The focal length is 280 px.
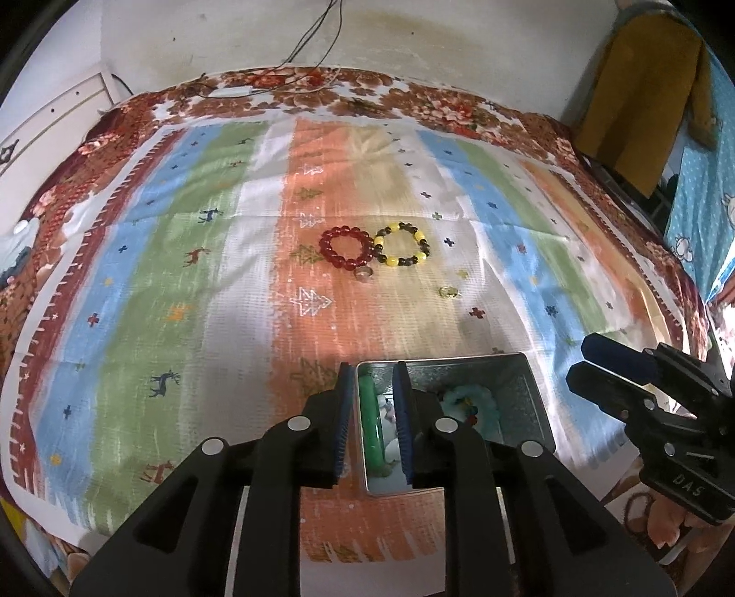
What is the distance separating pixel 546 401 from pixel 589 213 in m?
0.702

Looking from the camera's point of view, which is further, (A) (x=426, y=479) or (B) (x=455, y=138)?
(B) (x=455, y=138)

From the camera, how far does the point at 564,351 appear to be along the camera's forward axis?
30.2 cm

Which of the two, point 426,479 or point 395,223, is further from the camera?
point 395,223

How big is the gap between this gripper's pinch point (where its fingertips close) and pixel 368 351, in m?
0.132

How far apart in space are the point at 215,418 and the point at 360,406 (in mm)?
124

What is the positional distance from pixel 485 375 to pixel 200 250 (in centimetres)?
33.3

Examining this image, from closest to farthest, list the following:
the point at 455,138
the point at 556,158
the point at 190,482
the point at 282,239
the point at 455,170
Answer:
the point at 190,482, the point at 282,239, the point at 455,170, the point at 455,138, the point at 556,158

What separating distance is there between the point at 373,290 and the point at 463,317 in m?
0.106

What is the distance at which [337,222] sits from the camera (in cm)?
36.2

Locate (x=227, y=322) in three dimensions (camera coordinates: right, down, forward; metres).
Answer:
(-0.138, 0.018, 0.243)

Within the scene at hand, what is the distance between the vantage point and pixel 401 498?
7.14 inches

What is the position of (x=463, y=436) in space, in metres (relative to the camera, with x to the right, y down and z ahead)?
(0.025, 0.037, 0.070)

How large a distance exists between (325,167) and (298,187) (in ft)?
0.259

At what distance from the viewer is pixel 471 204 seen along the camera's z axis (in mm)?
450

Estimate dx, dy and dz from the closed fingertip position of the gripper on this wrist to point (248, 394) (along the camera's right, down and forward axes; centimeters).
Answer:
(-10.2, 4.0, 7.7)

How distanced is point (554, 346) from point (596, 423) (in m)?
0.120

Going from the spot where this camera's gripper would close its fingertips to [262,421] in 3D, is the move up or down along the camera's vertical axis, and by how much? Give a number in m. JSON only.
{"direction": "down", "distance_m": 0.059}

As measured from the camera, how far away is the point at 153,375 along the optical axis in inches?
7.56

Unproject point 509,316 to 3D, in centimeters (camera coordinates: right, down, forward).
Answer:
(16.6, 1.6, 31.6)

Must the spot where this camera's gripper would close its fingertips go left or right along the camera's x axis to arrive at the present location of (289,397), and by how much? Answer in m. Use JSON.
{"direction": "left", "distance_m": 0.068}

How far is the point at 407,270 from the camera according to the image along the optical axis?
33.3cm

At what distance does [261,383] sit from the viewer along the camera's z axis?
0.217m

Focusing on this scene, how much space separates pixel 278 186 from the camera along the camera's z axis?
0.390 m

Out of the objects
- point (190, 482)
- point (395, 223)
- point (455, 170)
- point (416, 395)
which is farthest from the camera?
point (455, 170)

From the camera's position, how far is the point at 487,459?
6.0cm

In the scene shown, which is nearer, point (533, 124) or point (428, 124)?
point (428, 124)
